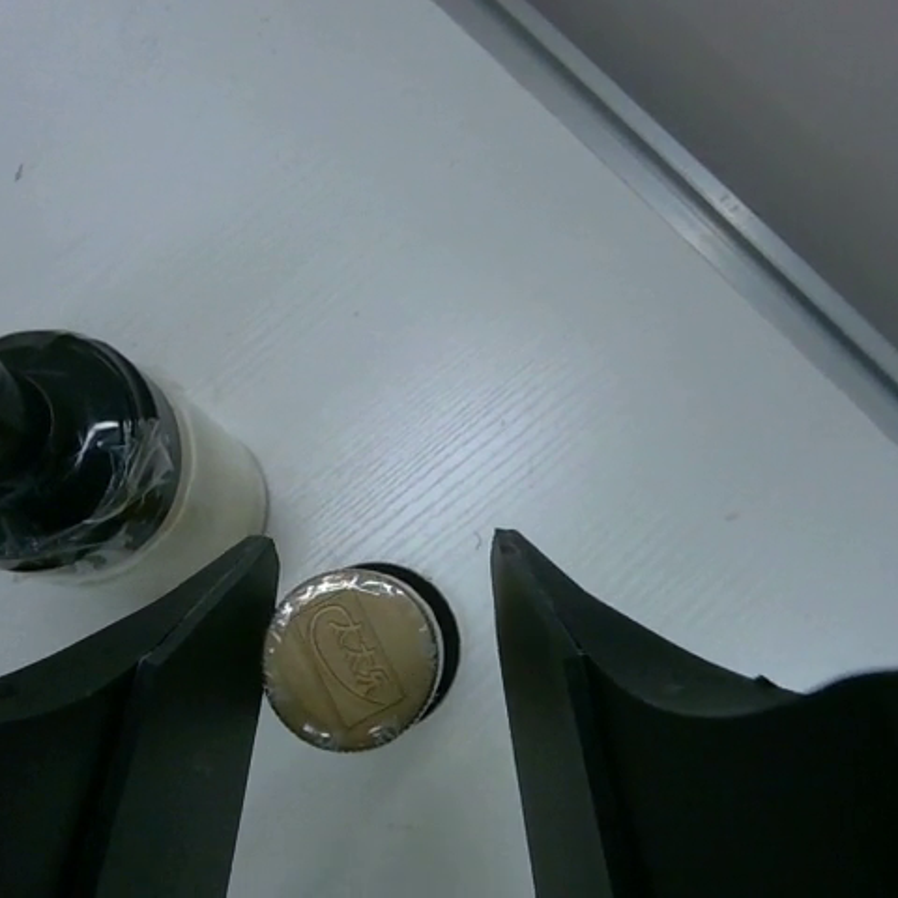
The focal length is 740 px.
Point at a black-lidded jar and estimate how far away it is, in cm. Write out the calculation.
Pixel: (60, 463)
Endpoints: (53, 571), (76, 334)
Size in pixels = √((76 − 53)² + (571 − 334)²) = 238 px
Actual size ≈ 5.5 cm
Distance = focal length × actual size / size in pixels = 740 × 5.5 / 238 = 17.1 cm
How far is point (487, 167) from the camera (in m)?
0.30
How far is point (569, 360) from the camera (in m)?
0.28
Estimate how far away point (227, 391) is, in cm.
28.4
